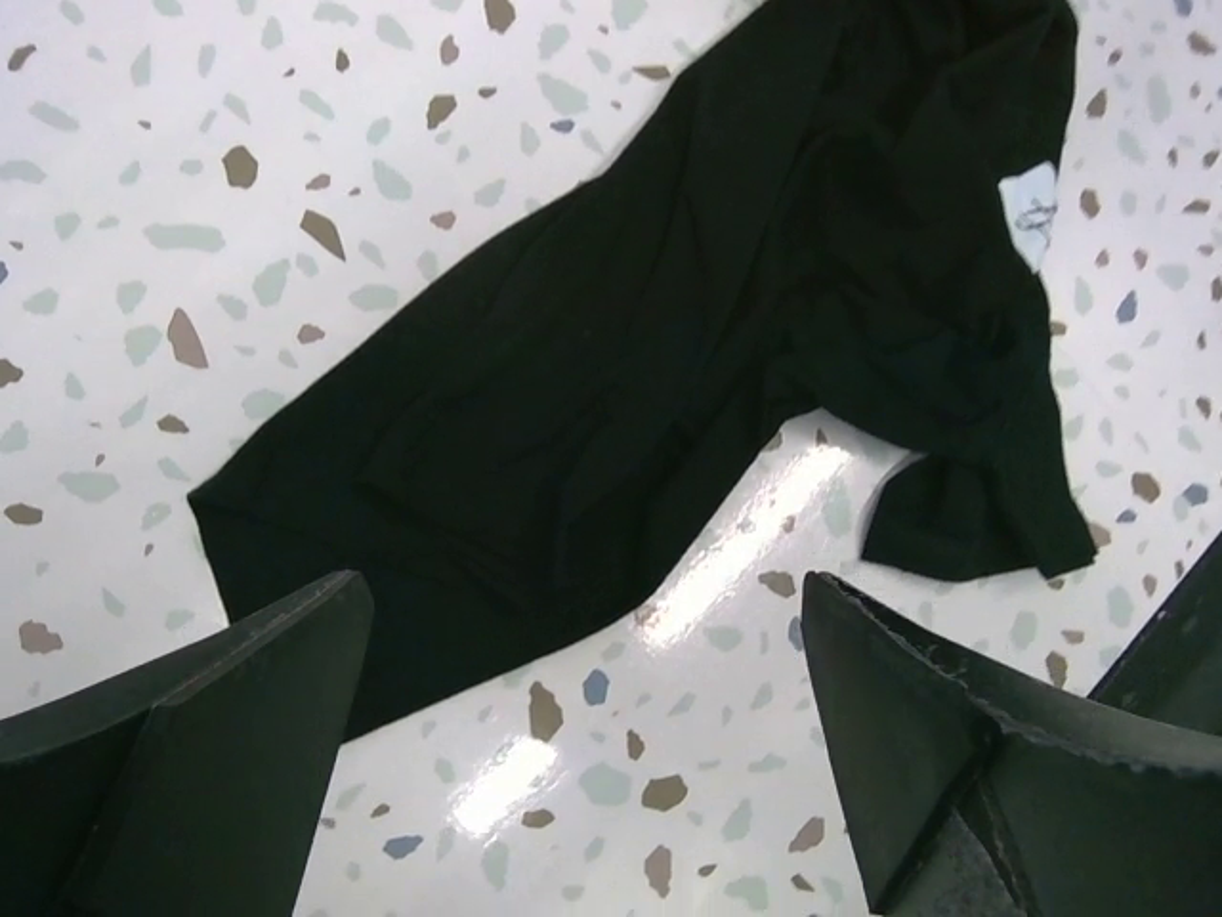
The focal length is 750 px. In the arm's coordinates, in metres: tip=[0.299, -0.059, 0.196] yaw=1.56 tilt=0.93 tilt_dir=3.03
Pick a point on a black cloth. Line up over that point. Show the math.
Black cloth: at (791, 249)
Spot straight below the gripper: (541, 554)
Gap right in the picture ≈ 0.112 m
Gap up in the picture ≈ 0.142 m
Picture right, in the arm's axes = (cos(yaw), sin(yaw)) = (cos(1.56), sin(1.56)) = (0.011, 1.000)
Picture up, in the arm's axes = (-sin(yaw), cos(yaw)) = (-1.000, 0.011)
Move = gap right * picture right + gap up * picture up = 0.112 * (0.011, 1.000) + 0.142 * (-1.000, 0.011) = (-0.141, 0.114) m
Target = tip + move = (0.299, -0.059) + (-0.141, 0.114) = (0.158, 0.055) m
Distance to move = sqrt((-0.141)^2 + 0.114^2) = 0.181 m
Lined up before the move (within 0.02 m)? 0.181 >= 0.02, so no
